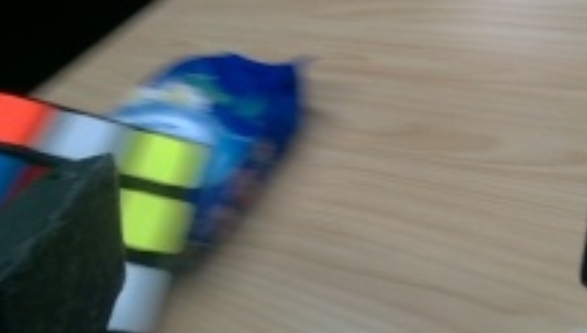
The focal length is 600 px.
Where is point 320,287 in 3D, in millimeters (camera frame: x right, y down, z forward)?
(13, 57, 280)

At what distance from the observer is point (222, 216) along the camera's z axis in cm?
31.0

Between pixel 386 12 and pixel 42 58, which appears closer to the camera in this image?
pixel 386 12

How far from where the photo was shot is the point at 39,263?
68 millimetres

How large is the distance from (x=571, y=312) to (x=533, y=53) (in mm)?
185

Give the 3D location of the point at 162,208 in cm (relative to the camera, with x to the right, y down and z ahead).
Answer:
(-3.0, 0.9, 13.5)

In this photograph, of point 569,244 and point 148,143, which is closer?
point 148,143

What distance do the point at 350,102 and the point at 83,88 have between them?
27.2cm

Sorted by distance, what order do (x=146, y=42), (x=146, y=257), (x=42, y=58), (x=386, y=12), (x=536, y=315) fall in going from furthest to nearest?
(x=42, y=58)
(x=146, y=42)
(x=386, y=12)
(x=536, y=315)
(x=146, y=257)

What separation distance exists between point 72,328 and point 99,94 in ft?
1.519

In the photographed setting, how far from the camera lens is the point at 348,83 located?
399 mm

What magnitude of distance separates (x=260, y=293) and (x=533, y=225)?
0.131 metres

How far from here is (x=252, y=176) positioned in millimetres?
329

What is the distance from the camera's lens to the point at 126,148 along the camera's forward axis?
0.141m

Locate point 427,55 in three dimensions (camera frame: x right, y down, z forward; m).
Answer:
(0.090, -0.074, 0.395)

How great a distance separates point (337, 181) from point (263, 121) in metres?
0.054

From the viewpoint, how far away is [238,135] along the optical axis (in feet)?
1.189

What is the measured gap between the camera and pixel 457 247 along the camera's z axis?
27.2 cm

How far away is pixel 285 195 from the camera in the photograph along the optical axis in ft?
1.106

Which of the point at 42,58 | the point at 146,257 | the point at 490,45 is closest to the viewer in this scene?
the point at 146,257

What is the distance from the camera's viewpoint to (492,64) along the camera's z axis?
0.364m

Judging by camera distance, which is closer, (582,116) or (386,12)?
(582,116)
